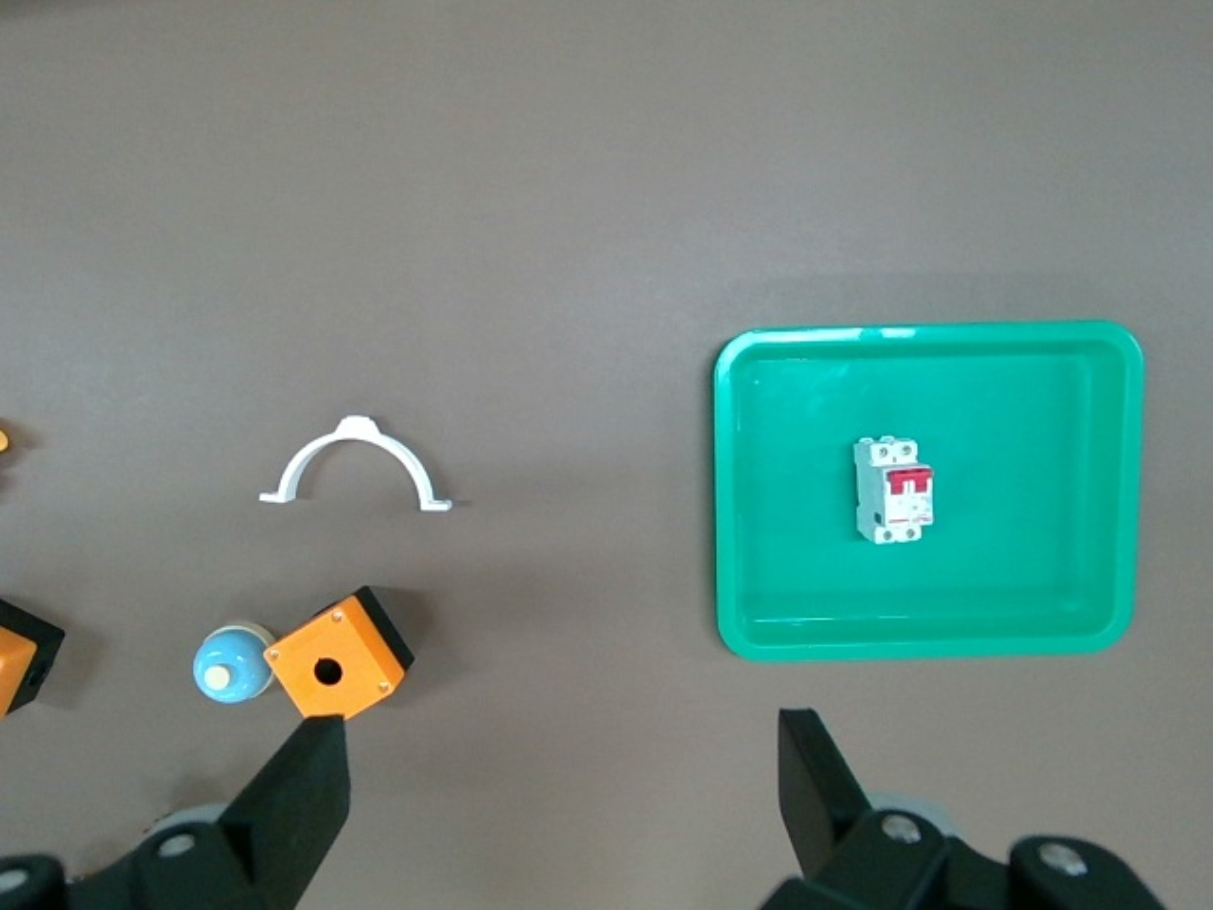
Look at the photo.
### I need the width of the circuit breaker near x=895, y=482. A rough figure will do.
~59 mm

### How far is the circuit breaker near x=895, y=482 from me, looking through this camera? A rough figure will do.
~530 mm

